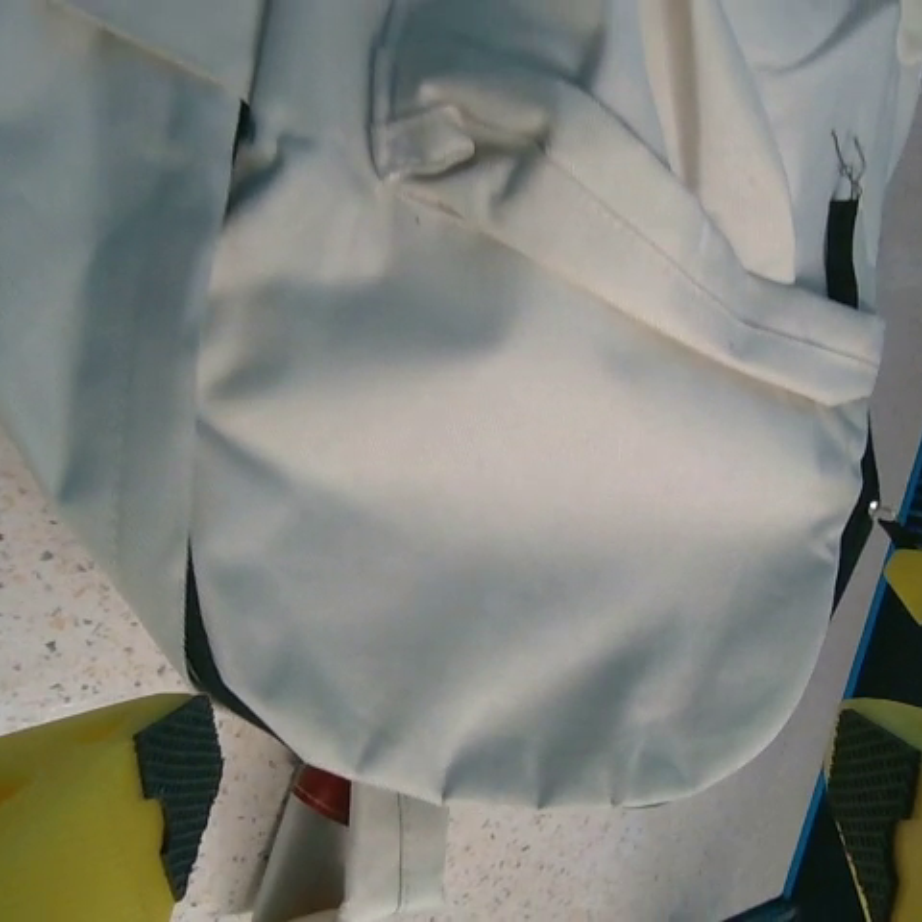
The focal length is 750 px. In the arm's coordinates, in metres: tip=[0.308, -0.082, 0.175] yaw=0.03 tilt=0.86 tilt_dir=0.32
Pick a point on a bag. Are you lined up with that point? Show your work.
Bag: pixel (406, 331)
Where the gripper would land, going straight down: (151, 529)
Error right in the image ≈ 0.071 m
Error up in the image ≈ 0.039 m
Image right, in the arm's axes = (cos(yaw), sin(yaw)) = (cos(0.03), sin(0.03)) = (1.000, 0.030)
Image up, in the arm's axes = (-sin(yaw), cos(yaw)) = (-0.030, 1.000)
Move = error right × image right + error up × image up = 0.071 × (1.000, 0.030) + 0.039 × (-0.030, 1.000) = (0.070, 0.041) m
Target = tip + move = (0.308, -0.082) + (0.070, 0.041) = (0.378, -0.041) m
Length of the move = √(0.070² + 0.041²) = 0.081 m
Lined up (within 0.02 m)? 0.081 ≥ 0.02, so no
